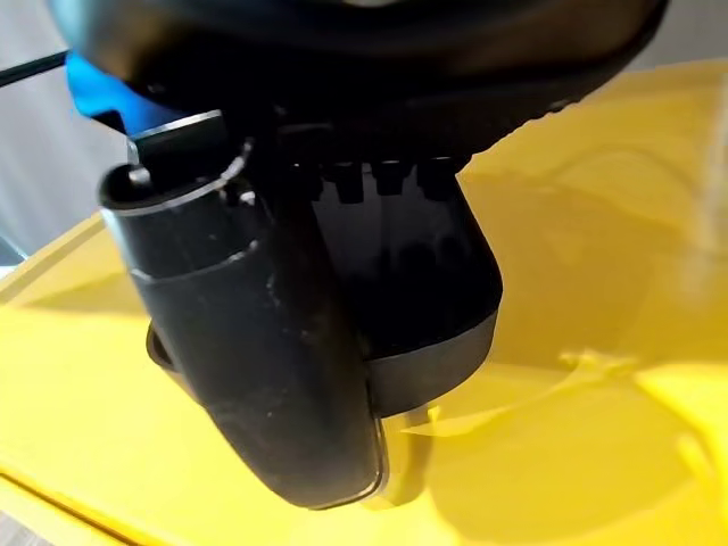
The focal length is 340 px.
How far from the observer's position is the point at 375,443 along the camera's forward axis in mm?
78

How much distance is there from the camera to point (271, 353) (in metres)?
0.058

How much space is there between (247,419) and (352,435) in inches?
0.84

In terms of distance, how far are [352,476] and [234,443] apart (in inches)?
1.04

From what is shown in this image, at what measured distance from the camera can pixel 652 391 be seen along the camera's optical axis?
132mm

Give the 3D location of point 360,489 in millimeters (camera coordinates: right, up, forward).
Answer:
(0, -48, 80)

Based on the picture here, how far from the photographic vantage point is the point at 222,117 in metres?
0.051

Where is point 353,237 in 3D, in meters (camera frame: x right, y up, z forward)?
(-0.002, 0.012, 0.088)

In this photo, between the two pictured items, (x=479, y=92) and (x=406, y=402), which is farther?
(x=406, y=402)

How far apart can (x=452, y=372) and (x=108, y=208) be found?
0.076 metres

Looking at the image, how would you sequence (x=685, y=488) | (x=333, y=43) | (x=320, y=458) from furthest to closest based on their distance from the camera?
1. (x=685, y=488)
2. (x=320, y=458)
3. (x=333, y=43)

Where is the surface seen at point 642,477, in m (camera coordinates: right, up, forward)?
(0.094, -0.065, 0.113)

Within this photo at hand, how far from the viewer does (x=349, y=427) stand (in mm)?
70

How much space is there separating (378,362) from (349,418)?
14mm

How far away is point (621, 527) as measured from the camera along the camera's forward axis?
0.344 feet

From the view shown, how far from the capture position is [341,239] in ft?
0.287

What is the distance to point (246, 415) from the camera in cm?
6.5

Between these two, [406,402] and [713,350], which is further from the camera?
[713,350]

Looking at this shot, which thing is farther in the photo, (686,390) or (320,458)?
(686,390)

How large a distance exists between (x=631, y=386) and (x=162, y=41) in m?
0.176

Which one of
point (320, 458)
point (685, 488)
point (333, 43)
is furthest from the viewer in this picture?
point (685, 488)

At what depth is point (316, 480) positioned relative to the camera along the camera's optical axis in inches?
2.94

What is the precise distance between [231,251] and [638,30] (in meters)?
0.067
